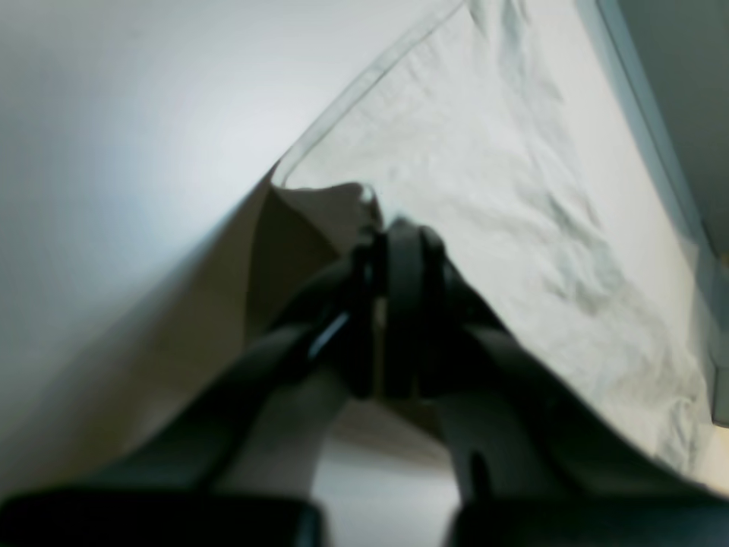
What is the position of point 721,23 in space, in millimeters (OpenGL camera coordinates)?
(465, 327, -506)

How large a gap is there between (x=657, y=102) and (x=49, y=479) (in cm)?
80.7

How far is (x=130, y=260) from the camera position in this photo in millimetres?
190

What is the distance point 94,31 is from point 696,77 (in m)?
0.726

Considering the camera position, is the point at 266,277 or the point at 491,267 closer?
the point at 266,277

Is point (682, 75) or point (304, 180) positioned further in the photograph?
point (682, 75)

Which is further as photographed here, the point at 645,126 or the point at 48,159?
the point at 645,126

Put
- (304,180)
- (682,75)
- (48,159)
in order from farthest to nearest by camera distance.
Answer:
(682,75) → (304,180) → (48,159)

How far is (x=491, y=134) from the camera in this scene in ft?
1.080

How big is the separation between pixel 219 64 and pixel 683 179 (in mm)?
771

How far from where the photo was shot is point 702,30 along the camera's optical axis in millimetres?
522

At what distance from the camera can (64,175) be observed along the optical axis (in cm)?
18.0

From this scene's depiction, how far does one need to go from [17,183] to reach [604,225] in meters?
0.517

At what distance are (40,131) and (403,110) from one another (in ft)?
0.648

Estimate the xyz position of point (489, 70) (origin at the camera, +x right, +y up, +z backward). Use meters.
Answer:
(0.106, 0.172, -0.345)

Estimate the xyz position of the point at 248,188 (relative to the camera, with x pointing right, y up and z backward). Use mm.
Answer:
(-62, 45, -226)

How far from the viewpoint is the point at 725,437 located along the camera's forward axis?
2.113 ft

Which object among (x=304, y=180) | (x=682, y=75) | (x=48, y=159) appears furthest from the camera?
(x=682, y=75)

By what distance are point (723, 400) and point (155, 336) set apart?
86.2 cm

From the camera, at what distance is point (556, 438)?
2.23 inches

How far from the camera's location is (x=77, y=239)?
0.179 meters

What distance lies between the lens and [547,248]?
0.351 m

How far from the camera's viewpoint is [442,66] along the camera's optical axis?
0.308 metres
